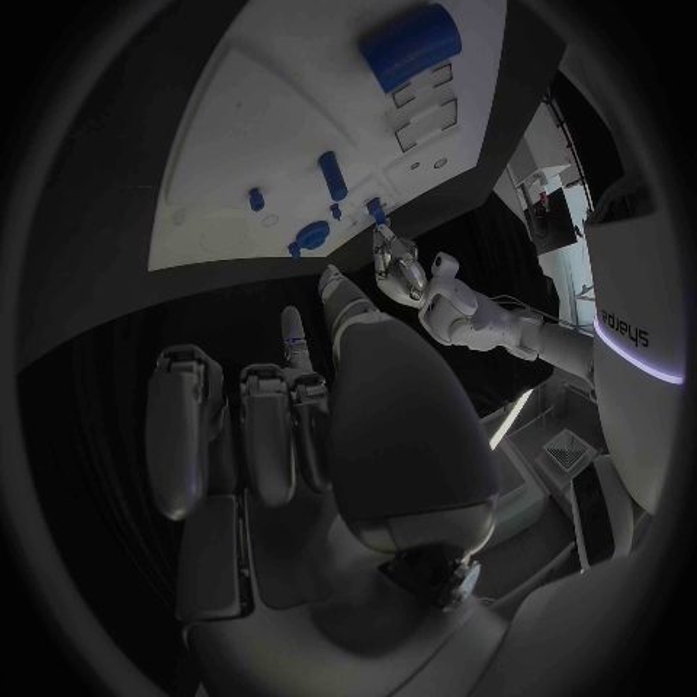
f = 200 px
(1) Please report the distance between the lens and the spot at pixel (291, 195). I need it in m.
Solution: 0.186
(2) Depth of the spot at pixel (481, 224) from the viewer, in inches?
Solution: 41.3
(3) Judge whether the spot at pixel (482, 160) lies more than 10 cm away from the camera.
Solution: yes
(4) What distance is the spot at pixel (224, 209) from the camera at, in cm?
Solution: 16.6
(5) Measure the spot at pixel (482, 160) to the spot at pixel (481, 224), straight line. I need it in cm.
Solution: 111.8
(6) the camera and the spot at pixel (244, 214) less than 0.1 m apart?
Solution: no
